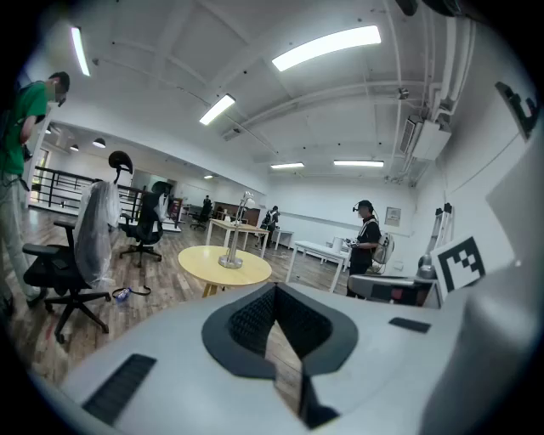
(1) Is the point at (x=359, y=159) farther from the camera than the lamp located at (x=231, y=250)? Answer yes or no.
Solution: Yes
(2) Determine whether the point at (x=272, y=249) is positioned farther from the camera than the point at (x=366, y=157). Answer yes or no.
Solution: Yes
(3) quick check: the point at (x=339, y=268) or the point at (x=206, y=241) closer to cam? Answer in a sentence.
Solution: The closer one is the point at (x=339, y=268).
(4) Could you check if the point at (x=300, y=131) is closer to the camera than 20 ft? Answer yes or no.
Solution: Yes
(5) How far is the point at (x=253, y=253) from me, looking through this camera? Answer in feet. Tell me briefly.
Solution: 11.5 ft, roughly.
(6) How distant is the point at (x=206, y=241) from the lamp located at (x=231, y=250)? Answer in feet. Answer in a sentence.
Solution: I get 7.4 ft.
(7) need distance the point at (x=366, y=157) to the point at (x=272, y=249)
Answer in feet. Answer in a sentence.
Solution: The distance is about 13.9 ft.
